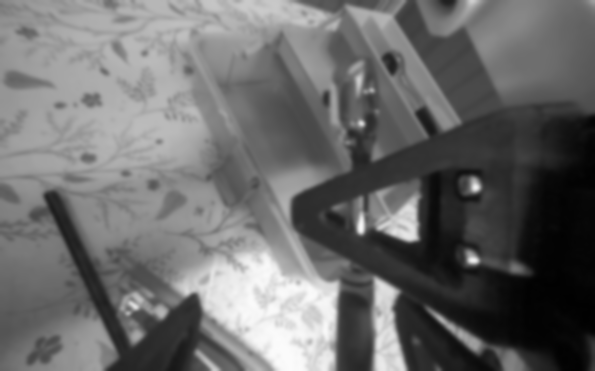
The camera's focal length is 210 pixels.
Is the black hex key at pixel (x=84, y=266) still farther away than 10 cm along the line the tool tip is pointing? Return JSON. {"estimate": false}
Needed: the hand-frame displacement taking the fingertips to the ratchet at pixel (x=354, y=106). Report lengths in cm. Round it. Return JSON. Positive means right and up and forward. {"right_cm": 2, "up_cm": 8, "forward_cm": 3}
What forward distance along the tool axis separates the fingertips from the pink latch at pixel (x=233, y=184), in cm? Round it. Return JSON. {"estimate_cm": 14}
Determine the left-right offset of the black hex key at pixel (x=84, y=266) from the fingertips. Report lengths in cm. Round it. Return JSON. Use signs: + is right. {"right_cm": -17}
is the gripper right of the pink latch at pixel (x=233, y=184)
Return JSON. {"estimate": true}
